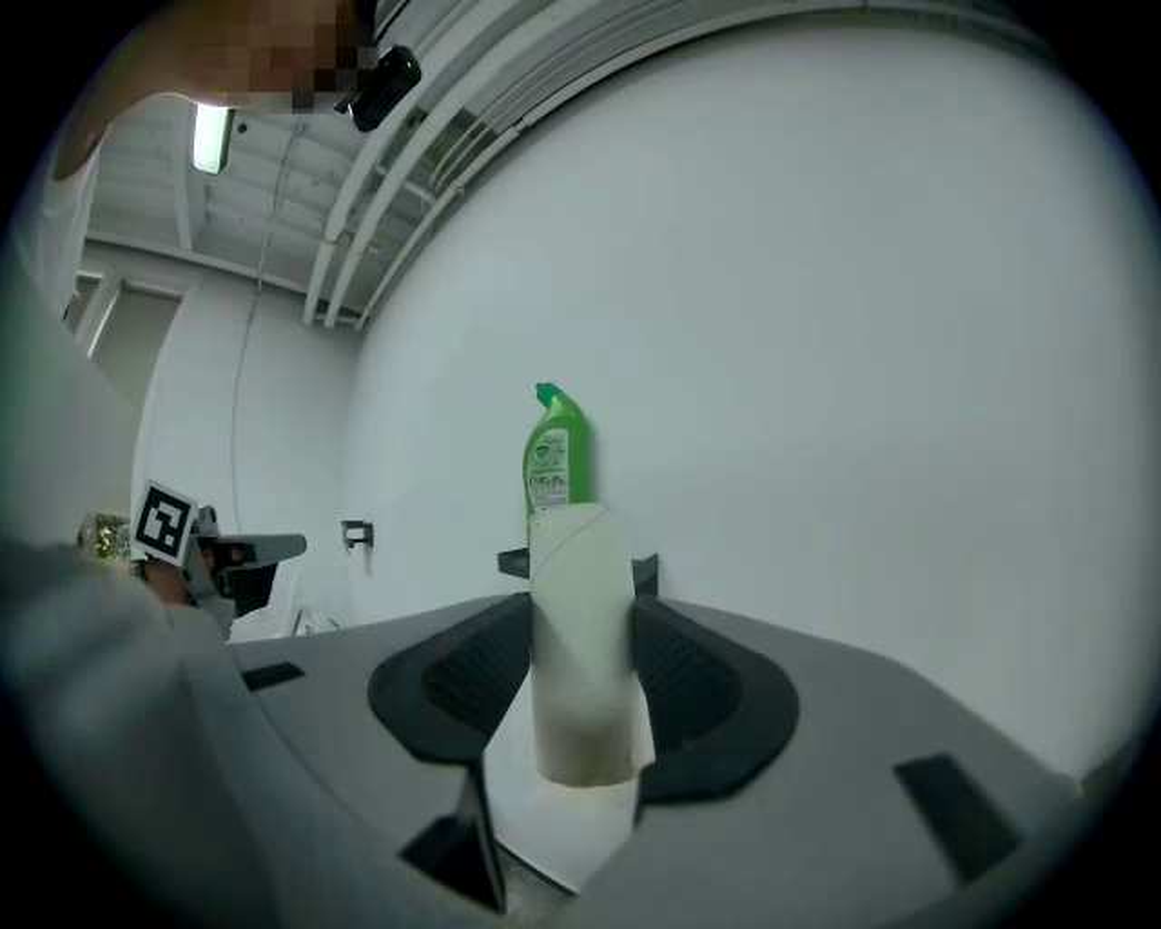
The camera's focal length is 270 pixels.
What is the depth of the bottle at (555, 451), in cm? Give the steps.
Real span ~ 8.5 cm
Edge pixels: (525, 451), (590, 451)
Span in the image = 590 - 525 = 65 px
Depth = focal length * real span / span in the image = 270 * 8.5 / 65 = 35.3 cm
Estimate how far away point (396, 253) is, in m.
1.530
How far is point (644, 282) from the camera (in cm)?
33.6
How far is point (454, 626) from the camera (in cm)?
7.6
